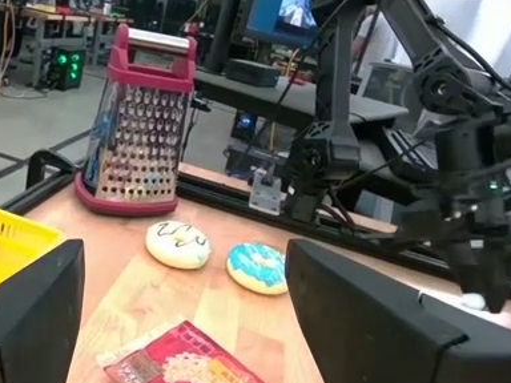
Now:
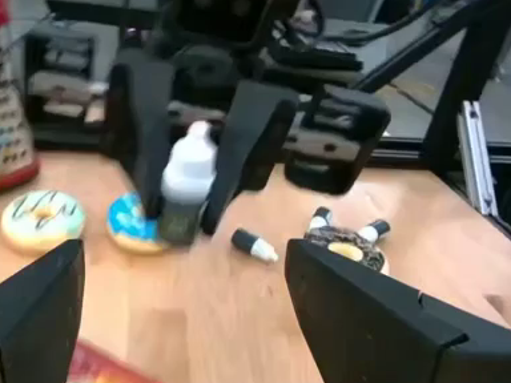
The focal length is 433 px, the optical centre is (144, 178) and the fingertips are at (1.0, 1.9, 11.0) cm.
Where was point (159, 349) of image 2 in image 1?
[259, 360]
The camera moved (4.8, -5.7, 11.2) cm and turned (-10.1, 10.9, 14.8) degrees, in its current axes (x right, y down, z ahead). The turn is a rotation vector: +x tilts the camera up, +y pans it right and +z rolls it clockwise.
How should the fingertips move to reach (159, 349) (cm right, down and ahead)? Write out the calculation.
Same point in image 1: (259, 360)
Lens distortion: small
With the camera's turn undone = (259, 360) rotated by (10.1, -10.9, -14.8) degrees = (201, 249)
Disparity in y = 249 - 349 = -100 px
Pixels from centre = 249 - 178 = 71 px
Depth = (focal length * move down - pixels from centre * move ahead) / disparity = (433 * (-5.7) - 71 * 11.2) / (-100) = (-2468.1 - 795.2) / (-100) = -3263.3 / (-100) = 32.6 cm
Right of the camera = (x - centre x) * depth / focal length = (159 - 144) * 32.6 / 433 = 1.1 cm
Down from the camera = (y - centre y) * depth / focal length = (349 - 178) * 32.6 / 433 = 12.9 cm
From the fingertips = (right, down, depth) - fingertips = (1.1, 12.9, 32.6) - (1.0, 1.9, 11.0) = (0.1, 11.0, 21.6) cm
Is that point where the fingertips would close? no
